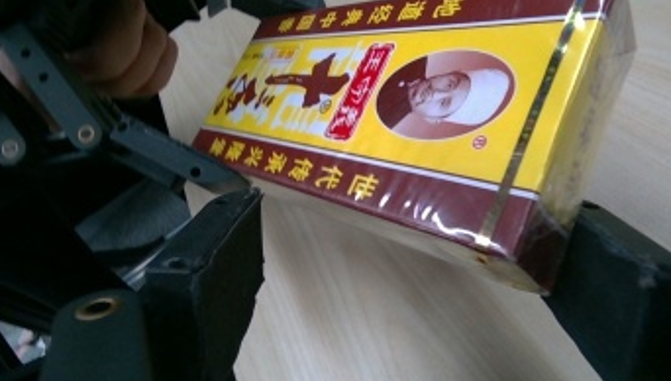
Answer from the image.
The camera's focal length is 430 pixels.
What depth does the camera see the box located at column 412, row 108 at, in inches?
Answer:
3.6 inches
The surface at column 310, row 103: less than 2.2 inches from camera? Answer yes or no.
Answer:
no
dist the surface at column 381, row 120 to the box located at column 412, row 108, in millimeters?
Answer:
8 millimeters
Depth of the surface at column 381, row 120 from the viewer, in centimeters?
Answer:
9.6 centimeters
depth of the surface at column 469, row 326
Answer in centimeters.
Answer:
15.0 centimeters
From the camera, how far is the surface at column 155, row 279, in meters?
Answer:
0.071 meters
